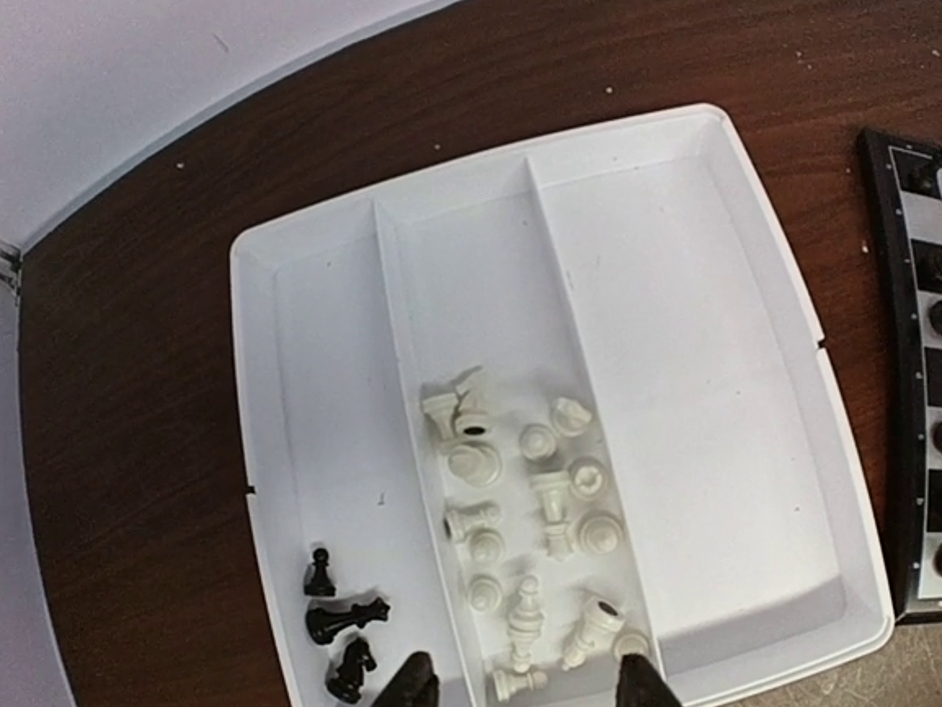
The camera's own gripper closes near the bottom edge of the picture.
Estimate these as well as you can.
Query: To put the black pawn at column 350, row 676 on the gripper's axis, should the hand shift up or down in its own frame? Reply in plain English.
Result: To aim directly at the black pawn at column 350, row 676, the end effector must shift, in its own frame, down.
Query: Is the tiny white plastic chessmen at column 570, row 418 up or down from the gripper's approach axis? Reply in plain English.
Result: To aim directly at the tiny white plastic chessmen at column 570, row 418, the end effector must shift, in its own frame, down.
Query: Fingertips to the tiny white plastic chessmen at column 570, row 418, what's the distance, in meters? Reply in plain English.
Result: Measured from the fingertips, the tiny white plastic chessmen at column 570, row 418 is 0.156 m away.
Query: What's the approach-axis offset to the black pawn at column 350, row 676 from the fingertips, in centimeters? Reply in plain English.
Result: Moving straight along its axis, the tool tip reaches the level of the black pawn at column 350, row 676 after 9.2 cm.
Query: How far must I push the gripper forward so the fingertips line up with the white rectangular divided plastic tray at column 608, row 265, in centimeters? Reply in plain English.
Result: The white rectangular divided plastic tray at column 608, row 265 lies ahead of the gripper tips, along the gripper axis, by 21.3 cm.
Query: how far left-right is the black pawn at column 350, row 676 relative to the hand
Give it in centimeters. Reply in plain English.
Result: The lateral shift required before the jaws line up with the black pawn at column 350, row 676 is 8.5 cm left.
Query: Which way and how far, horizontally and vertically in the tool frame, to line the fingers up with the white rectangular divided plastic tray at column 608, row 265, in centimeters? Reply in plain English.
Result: The in-plane displacement from the gripper axis to the white rectangular divided plastic tray at column 608, row 265 amounts to 4.0 cm right and 3.4 cm up.
